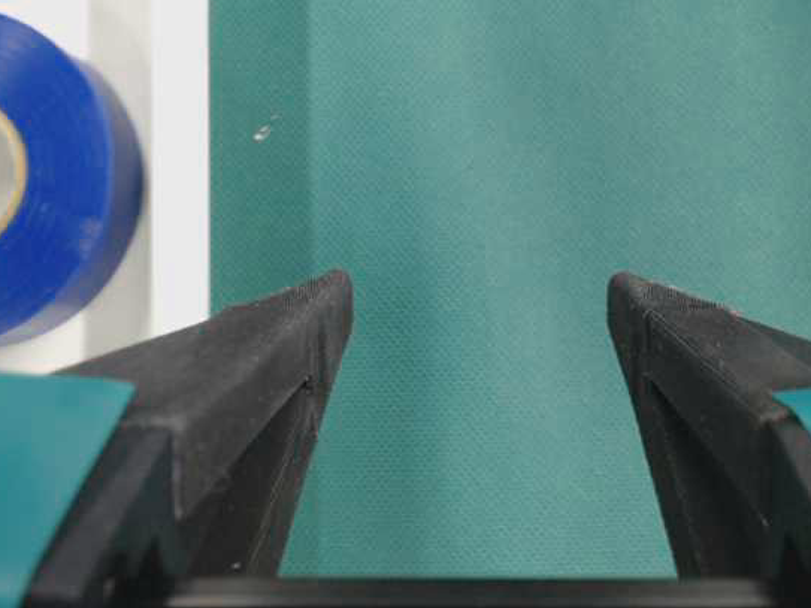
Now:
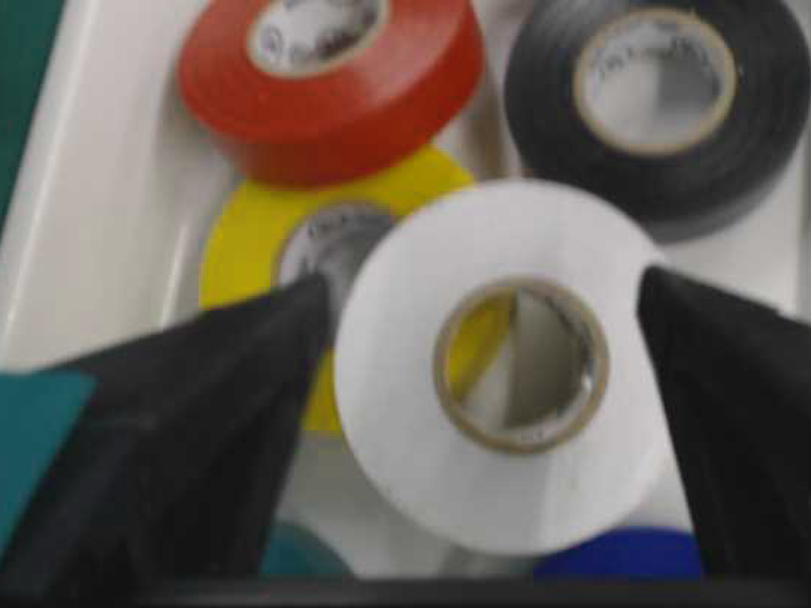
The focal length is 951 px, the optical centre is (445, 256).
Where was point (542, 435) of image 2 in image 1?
out of view
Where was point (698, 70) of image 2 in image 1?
out of view
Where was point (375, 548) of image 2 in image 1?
out of view
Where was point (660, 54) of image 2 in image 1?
out of view
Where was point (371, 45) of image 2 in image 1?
out of view
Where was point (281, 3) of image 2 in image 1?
out of view
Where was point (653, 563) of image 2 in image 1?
out of view
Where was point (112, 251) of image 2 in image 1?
out of view
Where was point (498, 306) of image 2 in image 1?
out of view
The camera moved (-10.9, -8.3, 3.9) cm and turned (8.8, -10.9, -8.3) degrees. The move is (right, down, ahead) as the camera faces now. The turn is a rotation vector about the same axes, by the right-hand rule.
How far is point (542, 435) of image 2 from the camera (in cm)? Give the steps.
In image 1: out of view, so can't triangulate
Depth ≈ 19.2 cm
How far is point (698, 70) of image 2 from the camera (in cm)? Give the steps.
In image 1: out of view, so can't triangulate
Depth ≈ 23.0 cm
